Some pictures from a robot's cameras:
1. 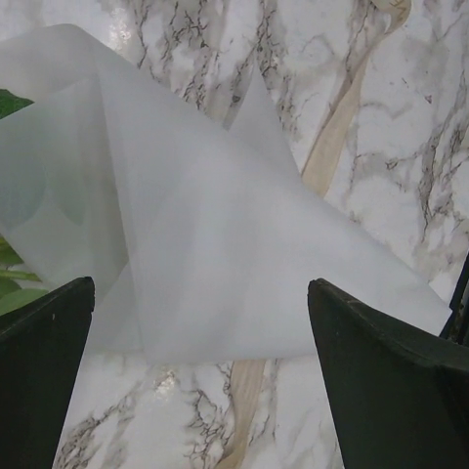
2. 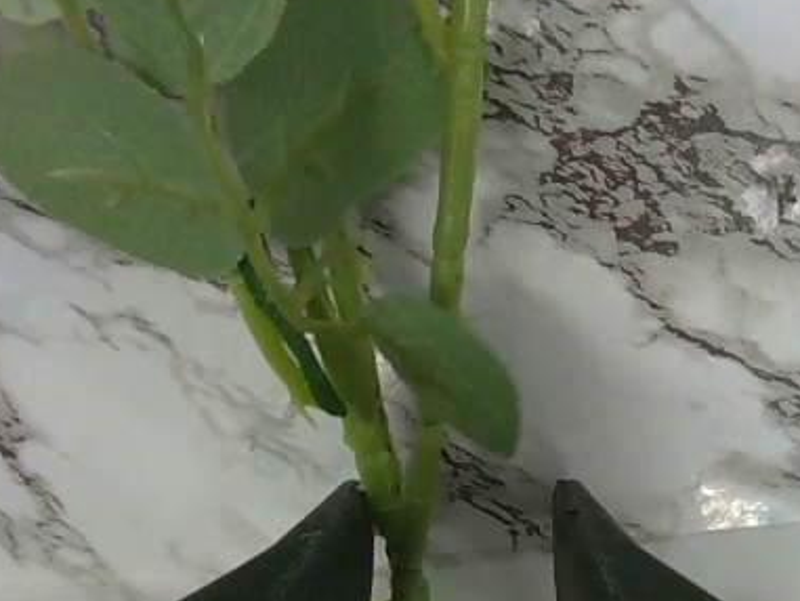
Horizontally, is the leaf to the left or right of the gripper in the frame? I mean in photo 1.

left

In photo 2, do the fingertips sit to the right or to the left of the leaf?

right

